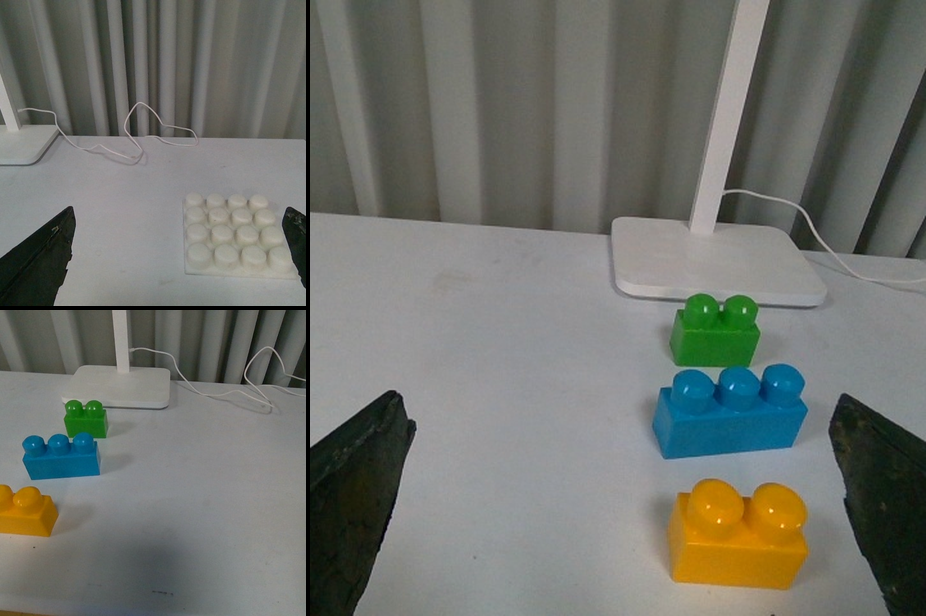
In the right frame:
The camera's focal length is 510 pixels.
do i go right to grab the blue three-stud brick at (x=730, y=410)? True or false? True.
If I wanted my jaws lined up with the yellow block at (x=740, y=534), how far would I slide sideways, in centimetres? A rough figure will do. Right: 8 cm.
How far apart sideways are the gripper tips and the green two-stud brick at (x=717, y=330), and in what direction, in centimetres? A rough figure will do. Right: 11 cm.
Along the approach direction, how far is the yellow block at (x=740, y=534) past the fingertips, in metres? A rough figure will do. 0.09 m.
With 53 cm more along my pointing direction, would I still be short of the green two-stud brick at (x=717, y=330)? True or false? False.
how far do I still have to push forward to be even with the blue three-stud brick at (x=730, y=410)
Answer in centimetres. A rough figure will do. 18 cm.
